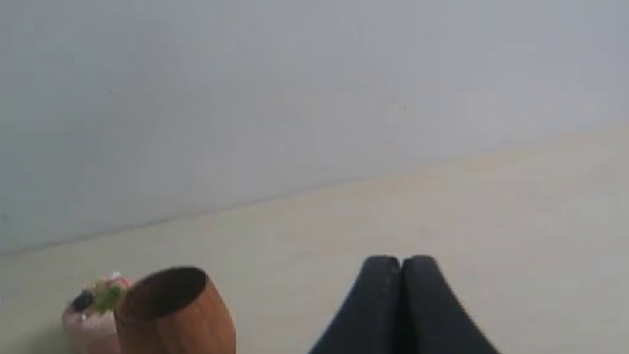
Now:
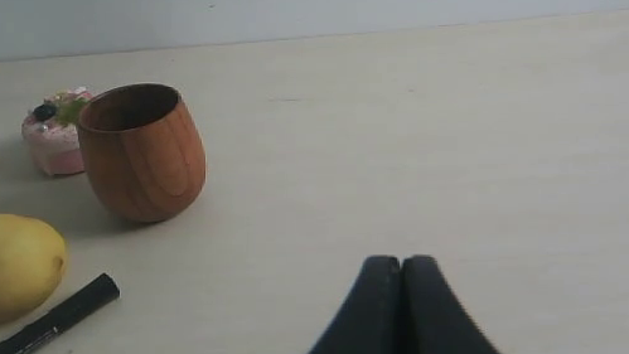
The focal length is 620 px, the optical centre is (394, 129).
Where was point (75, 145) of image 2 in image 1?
[112, 331]
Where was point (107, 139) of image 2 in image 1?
[143, 327]
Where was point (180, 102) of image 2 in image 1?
[209, 282]
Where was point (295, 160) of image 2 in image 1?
[320, 319]
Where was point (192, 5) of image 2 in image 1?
[213, 173]
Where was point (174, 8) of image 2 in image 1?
[197, 178]
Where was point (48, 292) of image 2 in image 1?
out of view
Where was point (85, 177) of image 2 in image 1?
out of view
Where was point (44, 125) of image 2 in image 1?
[83, 314]
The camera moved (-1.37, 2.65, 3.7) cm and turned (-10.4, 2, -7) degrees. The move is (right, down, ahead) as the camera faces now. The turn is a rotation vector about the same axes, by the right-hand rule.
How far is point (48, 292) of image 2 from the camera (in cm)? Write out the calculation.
Match in image 1: out of view, so can't triangulate
Estimated depth ≈ 35.2 cm
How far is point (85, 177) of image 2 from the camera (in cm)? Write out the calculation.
Match in image 1: out of view, so can't triangulate
Estimated depth ≈ 47.6 cm
